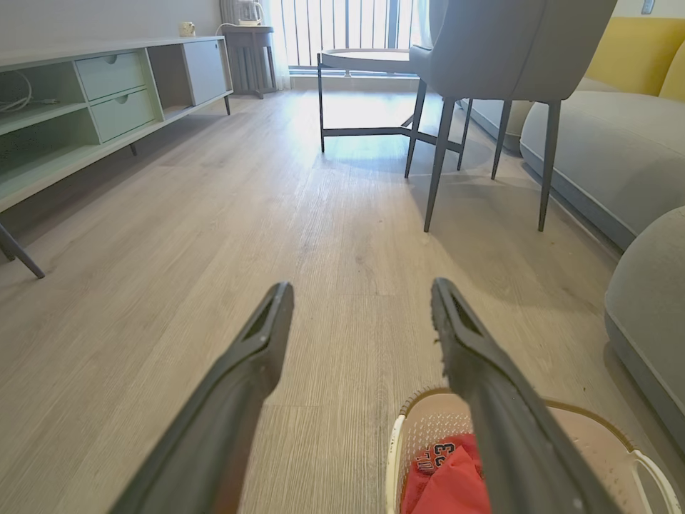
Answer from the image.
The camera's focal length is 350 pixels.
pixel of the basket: (586, 428)
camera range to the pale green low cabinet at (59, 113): 1.275 m
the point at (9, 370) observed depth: 0.753 m
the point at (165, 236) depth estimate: 1.187 m
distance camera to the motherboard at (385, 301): no motherboard visible
